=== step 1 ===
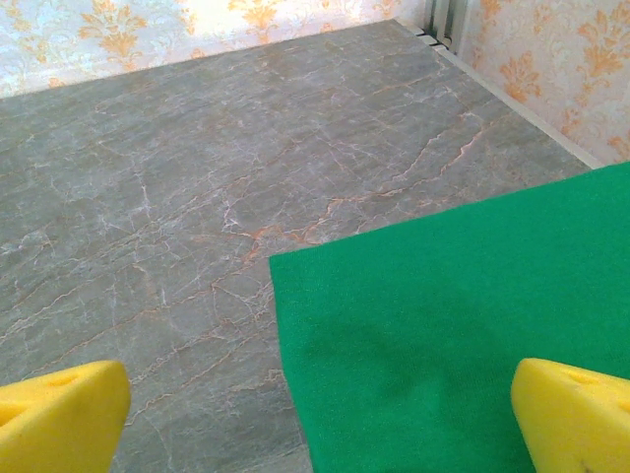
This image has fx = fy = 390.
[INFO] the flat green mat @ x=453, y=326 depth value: 114 mm
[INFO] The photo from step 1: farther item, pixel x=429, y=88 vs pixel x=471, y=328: Pixel x=429, y=88
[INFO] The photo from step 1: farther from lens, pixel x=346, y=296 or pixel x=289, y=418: Pixel x=289, y=418
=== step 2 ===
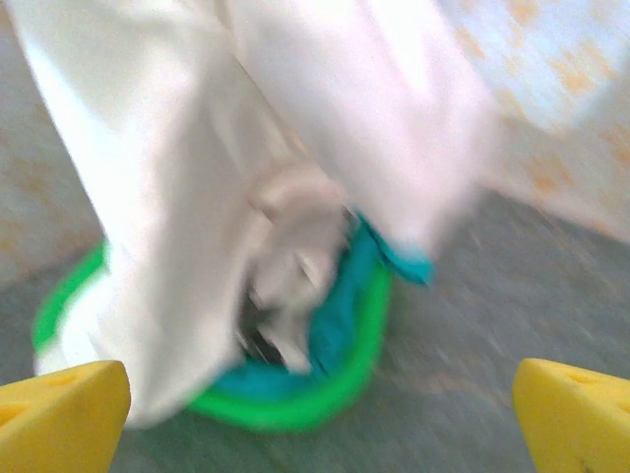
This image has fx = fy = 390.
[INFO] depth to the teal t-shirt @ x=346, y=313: 267 mm
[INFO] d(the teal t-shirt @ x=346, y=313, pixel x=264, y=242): 85 mm
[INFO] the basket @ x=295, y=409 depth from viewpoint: 217 mm
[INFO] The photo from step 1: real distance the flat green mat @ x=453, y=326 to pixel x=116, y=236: 197 mm
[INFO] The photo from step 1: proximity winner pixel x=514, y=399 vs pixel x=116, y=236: Pixel x=514, y=399
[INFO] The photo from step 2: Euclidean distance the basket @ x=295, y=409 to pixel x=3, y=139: 502 mm
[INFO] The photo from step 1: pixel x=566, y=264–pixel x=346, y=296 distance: 73 mm
